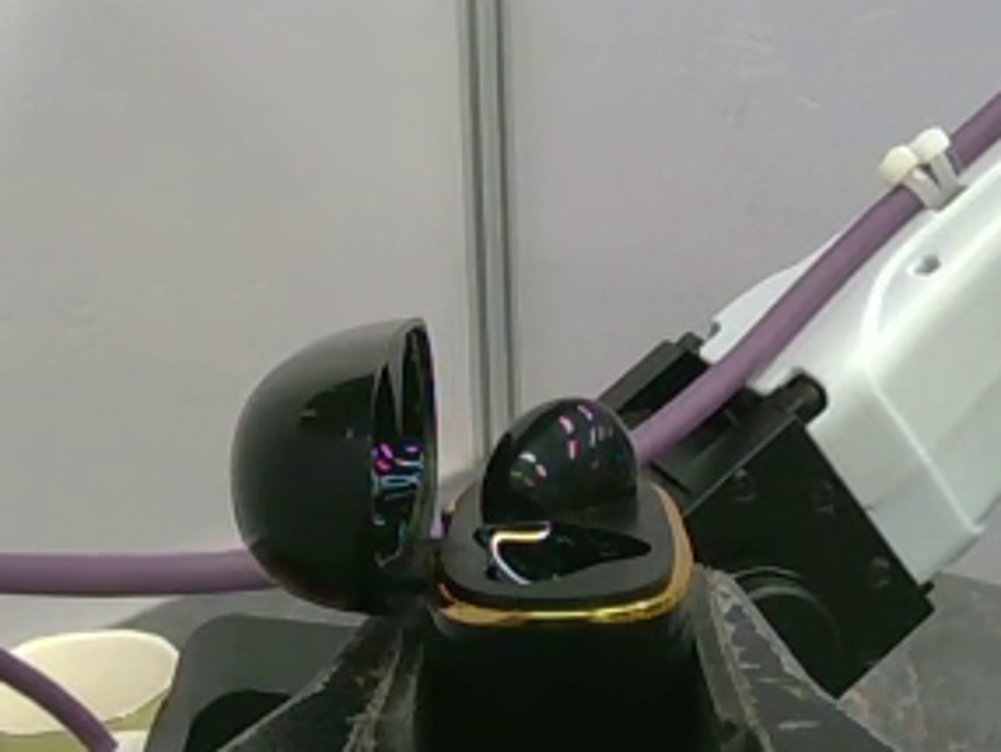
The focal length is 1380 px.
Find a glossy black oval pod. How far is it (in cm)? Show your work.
Location: (337, 428)
Opposite edges: (334, 337), (334, 606)
Apparent size = 606 - 337 = 269 px
Real size ≈ 2.4 cm
Distance from the camera = focal length · real size / apparent size = 1380 · 2.4 / 269 = 12.3 cm
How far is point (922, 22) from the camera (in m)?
0.843
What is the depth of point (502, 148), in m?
1.056
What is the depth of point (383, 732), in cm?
10.1
